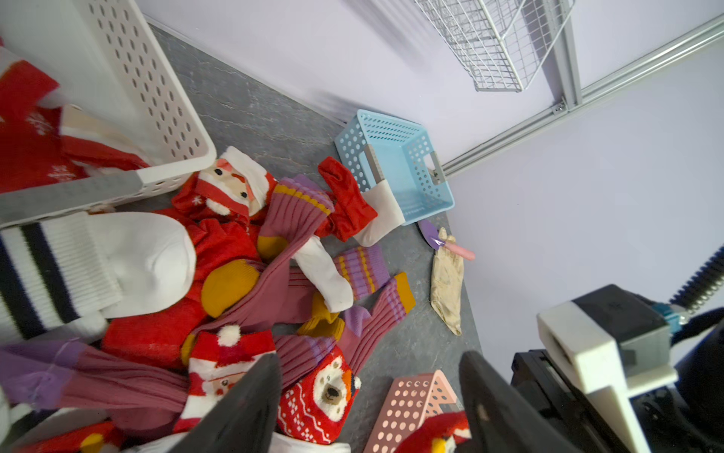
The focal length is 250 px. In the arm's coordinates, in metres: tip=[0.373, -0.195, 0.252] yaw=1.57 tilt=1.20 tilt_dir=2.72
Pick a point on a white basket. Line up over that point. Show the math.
White basket: pixel (89, 41)
Where the gripper would land: (196, 379)
Error right in the image: about -0.175 m
Error up in the image: about 0.275 m
Image right, in the arm's axes = (cos(yaw), sin(yaw)) = (cos(1.57), sin(1.57)) = (0.001, 1.000)
Image up, in the arm's axes = (-sin(yaw), cos(yaw)) = (-1.000, 0.001)
Move = error right * image right + error up * image up = -0.175 * (0.001, 1.000) + 0.275 * (-1.000, 0.001) = (-0.275, -0.175) m
New position = tip + move = (0.373, -0.195) + (-0.275, -0.175) = (0.098, -0.370) m
Length of the move = sqrt((-0.275)^2 + (-0.175)^2) = 0.326 m
Lined up to begin with (within 0.02 m)? 0.326 >= 0.02, so no
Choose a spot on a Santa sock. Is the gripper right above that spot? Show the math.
Santa sock: pixel (315, 404)
Where the gripper would land: (196, 379)
Error right in the image: about 0.121 m
Error up in the image: about -0.020 m
Image right, in the arm's axes = (cos(yaw), sin(yaw)) = (cos(1.57), sin(1.57)) = (0.001, 1.000)
Image up, in the arm's axes = (-sin(yaw), cos(yaw)) = (-1.000, 0.001)
Move = error right * image right + error up * image up = 0.121 * (0.001, 1.000) + (-0.020) * (-1.000, 0.001) = (0.020, 0.121) m
New position = tip + move = (0.373, -0.195) + (0.020, 0.121) = (0.393, -0.074) m
Length of the move = sqrt(0.020^2 + 0.121^2) = 0.123 m
Lined up (within 0.02 m)? 0.123 >= 0.02, so no
